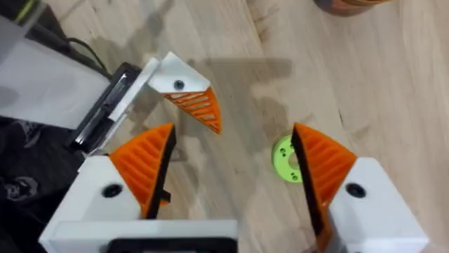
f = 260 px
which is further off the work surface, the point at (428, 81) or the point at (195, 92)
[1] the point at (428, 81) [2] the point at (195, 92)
2
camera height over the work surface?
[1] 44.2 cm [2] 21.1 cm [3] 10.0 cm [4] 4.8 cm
1
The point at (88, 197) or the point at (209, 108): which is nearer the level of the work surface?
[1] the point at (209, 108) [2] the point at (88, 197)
1
